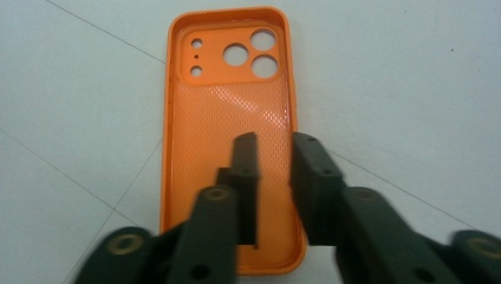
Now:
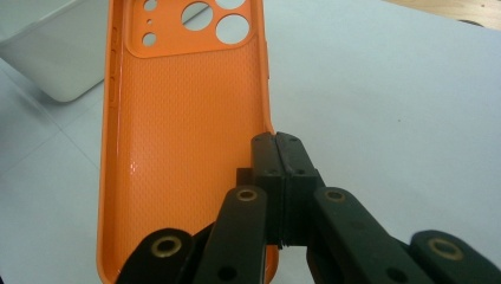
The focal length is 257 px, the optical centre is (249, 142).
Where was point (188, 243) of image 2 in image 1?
on the gripper
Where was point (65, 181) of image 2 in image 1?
out of view
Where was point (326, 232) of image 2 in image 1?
on the gripper
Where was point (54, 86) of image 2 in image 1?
out of view
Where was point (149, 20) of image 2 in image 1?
moved
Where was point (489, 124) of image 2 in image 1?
out of view
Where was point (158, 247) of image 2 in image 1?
on the gripper
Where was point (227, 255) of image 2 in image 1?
on the gripper
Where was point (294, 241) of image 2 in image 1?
on the gripper
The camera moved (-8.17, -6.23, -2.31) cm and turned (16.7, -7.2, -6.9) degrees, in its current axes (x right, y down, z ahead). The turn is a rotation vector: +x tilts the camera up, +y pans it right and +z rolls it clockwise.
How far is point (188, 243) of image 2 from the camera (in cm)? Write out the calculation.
Same point in image 1: it moves with the camera, so can't triangulate
Estimated depth ≈ 5.8 cm
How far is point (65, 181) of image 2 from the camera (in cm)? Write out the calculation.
Same point in image 1: out of view, so can't triangulate
Estimated depth ≈ 25.5 cm
